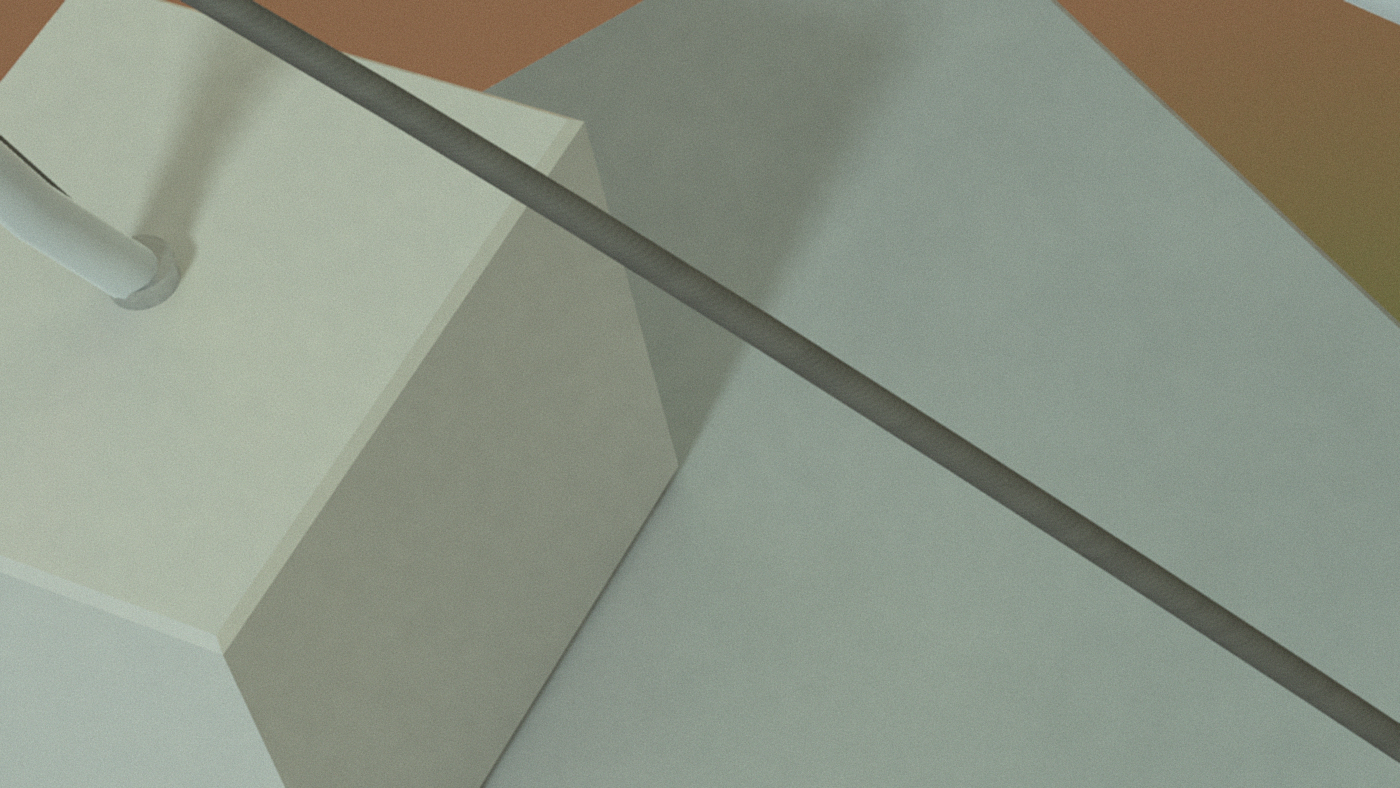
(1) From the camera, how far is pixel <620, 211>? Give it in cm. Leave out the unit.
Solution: 78.9
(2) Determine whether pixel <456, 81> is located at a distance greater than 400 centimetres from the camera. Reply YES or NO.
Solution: NO
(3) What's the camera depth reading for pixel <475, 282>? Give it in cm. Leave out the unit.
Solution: 63.9
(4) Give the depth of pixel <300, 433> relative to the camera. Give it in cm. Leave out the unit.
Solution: 62.2
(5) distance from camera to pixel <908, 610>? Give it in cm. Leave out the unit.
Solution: 71.2
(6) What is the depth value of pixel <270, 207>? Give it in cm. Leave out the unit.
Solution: 65.6
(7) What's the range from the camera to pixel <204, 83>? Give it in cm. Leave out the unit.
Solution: 67.8
